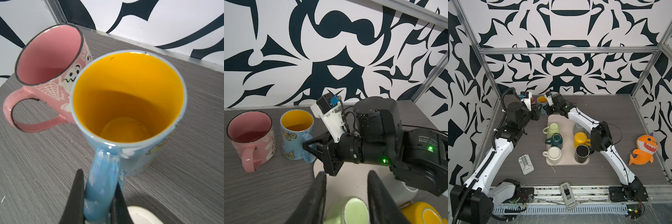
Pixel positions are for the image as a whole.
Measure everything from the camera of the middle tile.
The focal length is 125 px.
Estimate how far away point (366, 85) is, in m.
0.646
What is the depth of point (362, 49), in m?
0.506
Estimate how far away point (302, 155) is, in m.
0.353
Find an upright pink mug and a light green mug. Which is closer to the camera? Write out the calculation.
Upright pink mug: at (251, 132), depth ~ 33.5 cm
Light green mug: at (353, 211), depth ~ 24.7 cm
Compare the depths: 24.7 < 33.5
Closer to the camera: light green mug
